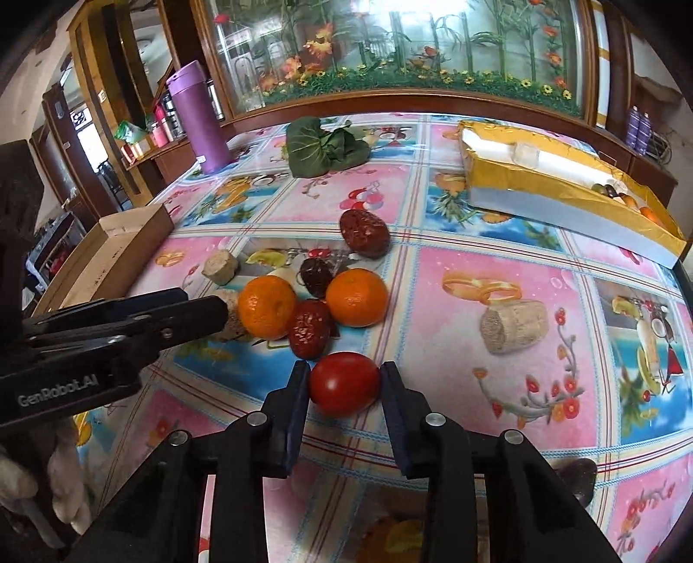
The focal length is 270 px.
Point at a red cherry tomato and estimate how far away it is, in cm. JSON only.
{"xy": [344, 383], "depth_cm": 10.5}
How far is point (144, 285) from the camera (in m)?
0.22
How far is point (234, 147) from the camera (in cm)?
46.8
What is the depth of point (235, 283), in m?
0.19
